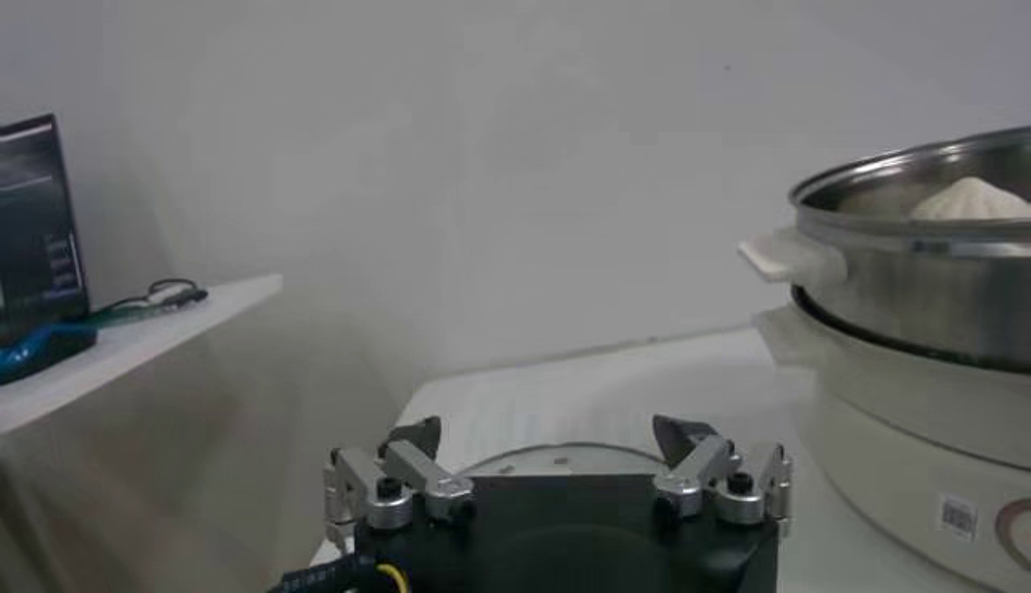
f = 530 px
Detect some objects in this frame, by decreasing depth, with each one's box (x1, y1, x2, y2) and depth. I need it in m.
black computer monitor: [0, 116, 89, 348]; 0.667 m
stainless steel steamer pot: [739, 127, 1031, 372]; 0.295 m
white electric cooker: [756, 306, 1031, 591]; 0.288 m

